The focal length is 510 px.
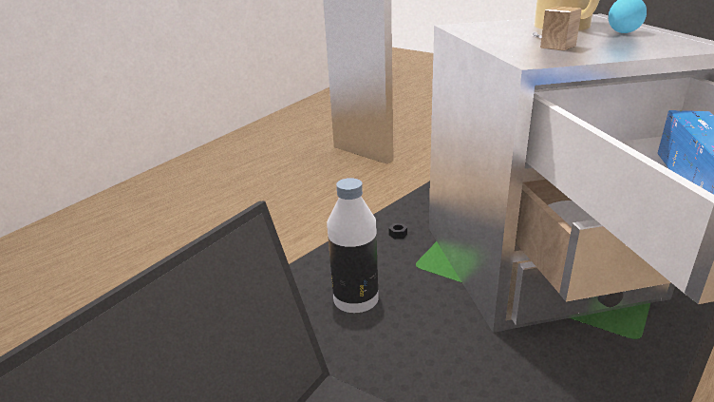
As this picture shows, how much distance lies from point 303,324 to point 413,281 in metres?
0.228

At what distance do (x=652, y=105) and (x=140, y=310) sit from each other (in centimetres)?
53.4

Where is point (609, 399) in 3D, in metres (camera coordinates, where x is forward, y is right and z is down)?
(0.511, 0.258, 0.204)

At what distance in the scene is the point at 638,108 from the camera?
53.9 centimetres

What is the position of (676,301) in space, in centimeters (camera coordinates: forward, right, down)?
(63.7, 40.9, 12.9)

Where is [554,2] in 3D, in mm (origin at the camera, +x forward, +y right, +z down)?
(609, 235, -236)

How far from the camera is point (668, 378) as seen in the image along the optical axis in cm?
53.0

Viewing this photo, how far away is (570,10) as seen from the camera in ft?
1.663

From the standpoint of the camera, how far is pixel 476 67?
56.0 centimetres

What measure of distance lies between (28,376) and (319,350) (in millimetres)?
272

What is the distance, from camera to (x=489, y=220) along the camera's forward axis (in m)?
0.575

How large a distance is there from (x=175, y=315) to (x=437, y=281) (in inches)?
15.29

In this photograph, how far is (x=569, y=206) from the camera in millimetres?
623

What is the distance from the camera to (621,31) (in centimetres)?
58.4

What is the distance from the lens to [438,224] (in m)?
0.771

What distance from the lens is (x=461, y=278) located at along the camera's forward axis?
69.4 centimetres

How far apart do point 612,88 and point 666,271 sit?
0.248m
